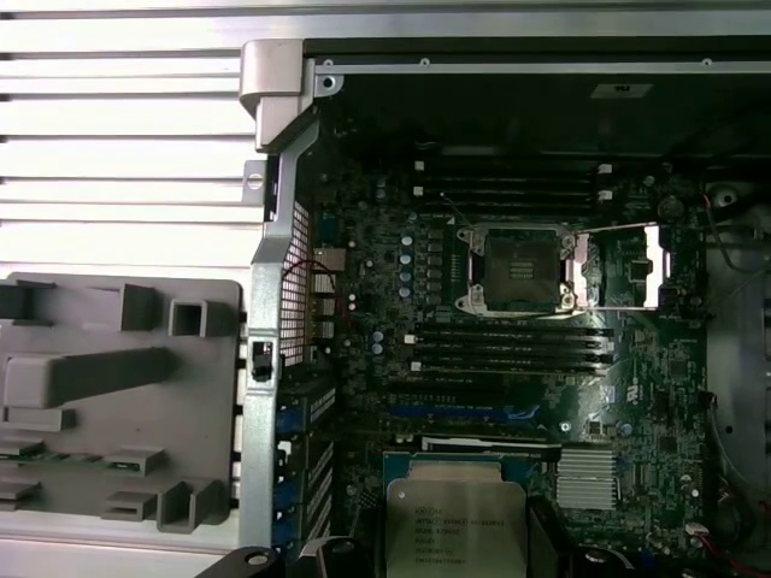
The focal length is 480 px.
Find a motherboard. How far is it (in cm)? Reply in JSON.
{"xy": [512, 312], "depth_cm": 37.3}
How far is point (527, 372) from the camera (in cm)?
37.0
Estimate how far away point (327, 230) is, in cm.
38.1
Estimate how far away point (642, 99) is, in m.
0.26
